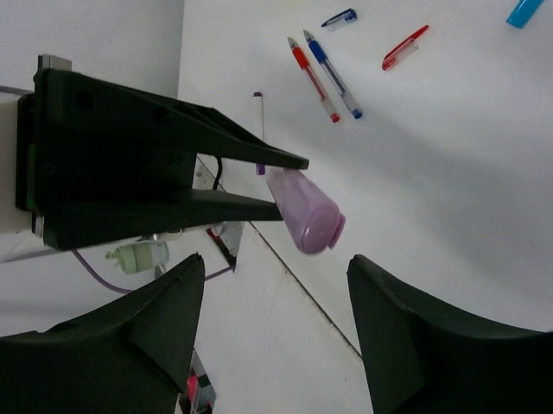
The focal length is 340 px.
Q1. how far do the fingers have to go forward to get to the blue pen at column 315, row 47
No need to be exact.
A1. 31 cm

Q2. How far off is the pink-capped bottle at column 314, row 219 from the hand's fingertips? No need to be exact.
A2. 3 cm

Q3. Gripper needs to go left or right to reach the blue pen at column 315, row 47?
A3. right

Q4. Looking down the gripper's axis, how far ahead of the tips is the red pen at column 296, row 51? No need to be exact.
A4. 34 cm

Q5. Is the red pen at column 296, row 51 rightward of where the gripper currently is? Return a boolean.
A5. true

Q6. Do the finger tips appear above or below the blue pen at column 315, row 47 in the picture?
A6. below

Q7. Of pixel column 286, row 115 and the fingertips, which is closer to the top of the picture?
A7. pixel column 286, row 115

